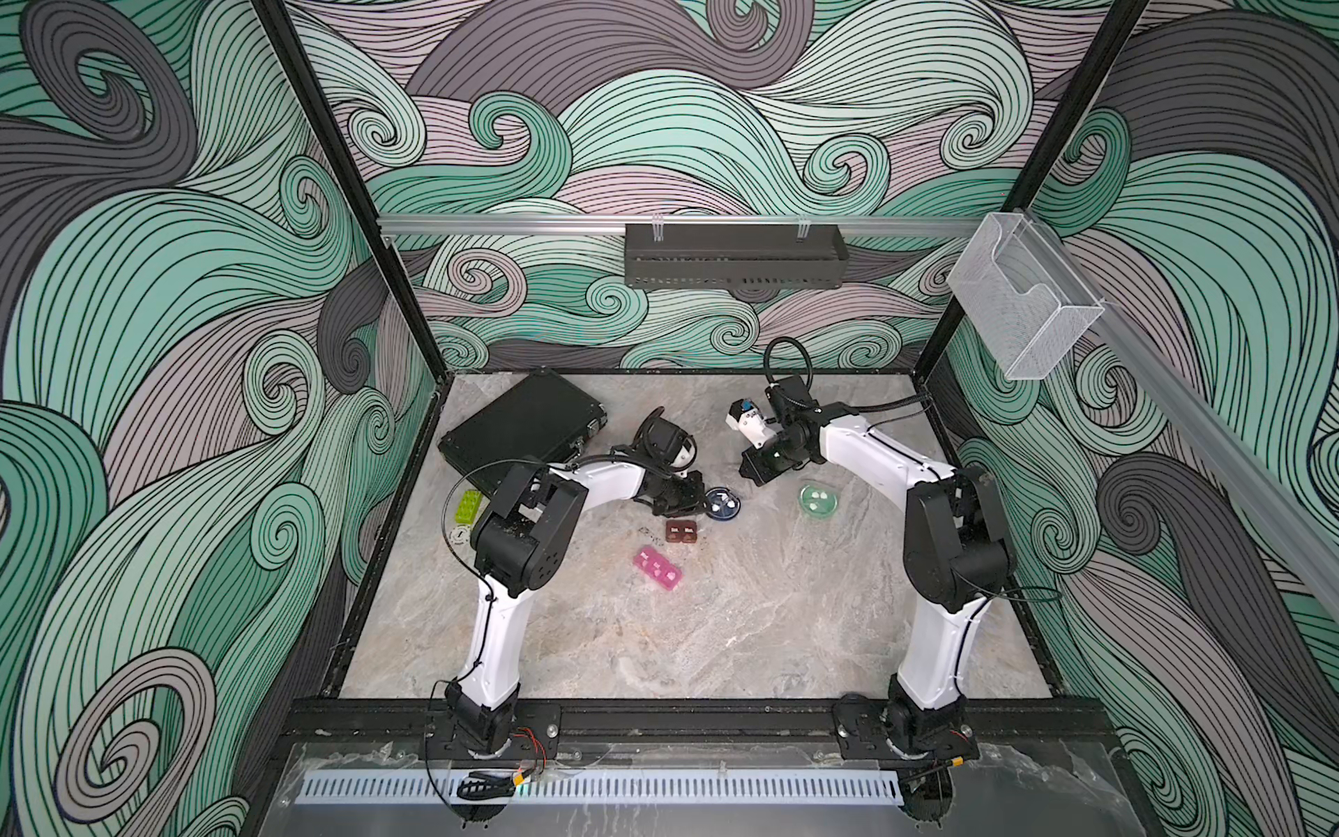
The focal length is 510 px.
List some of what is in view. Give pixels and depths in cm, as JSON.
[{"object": "black front base rail", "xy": [704, 718], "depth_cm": 77.3}, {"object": "white slotted cable duct", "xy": [540, 787], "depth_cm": 71.2}]
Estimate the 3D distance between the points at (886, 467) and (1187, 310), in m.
0.464
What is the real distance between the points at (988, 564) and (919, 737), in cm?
29.3
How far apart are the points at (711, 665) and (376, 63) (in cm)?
108.2
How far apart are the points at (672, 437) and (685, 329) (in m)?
0.431
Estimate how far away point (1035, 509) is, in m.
0.915
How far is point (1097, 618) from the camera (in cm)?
78.9
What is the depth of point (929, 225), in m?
0.969
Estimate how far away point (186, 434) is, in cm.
60.6
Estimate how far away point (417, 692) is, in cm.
78.6
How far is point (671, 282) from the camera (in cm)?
105.7
